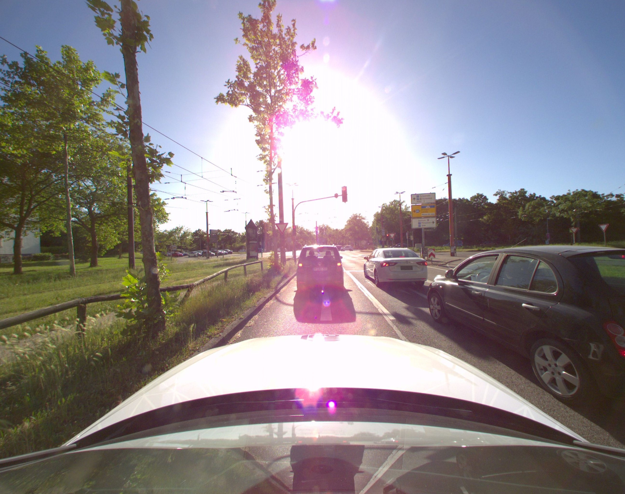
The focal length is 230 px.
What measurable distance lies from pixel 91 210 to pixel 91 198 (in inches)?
108

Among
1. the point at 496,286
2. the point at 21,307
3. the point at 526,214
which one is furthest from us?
the point at 526,214

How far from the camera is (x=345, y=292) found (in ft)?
25.9

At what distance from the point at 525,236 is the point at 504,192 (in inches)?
480

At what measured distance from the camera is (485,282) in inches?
136

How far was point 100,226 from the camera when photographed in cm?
3065

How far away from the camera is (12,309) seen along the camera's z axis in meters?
5.89

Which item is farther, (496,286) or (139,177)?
(139,177)

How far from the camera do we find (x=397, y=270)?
8.25m

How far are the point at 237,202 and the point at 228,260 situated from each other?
8.91 m

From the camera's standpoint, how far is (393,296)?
23.4 feet

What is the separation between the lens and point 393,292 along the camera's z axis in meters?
7.74

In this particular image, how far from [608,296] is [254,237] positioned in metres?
30.2

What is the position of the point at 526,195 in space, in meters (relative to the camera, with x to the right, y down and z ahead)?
(53.17, -12.41, 59.25)

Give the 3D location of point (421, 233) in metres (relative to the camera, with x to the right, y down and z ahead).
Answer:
(30.32, -3.39, 68.02)

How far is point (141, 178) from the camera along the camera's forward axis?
3570mm

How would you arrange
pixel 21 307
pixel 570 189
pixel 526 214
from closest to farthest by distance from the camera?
1. pixel 21 307
2. pixel 570 189
3. pixel 526 214

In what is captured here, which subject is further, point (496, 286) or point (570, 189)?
point (570, 189)

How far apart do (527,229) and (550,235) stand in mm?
5475

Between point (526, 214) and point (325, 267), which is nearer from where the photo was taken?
point (325, 267)

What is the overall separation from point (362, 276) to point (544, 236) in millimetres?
67616

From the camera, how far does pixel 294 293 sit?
782cm

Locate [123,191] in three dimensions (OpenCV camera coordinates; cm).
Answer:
(-1956, -534, 2360)
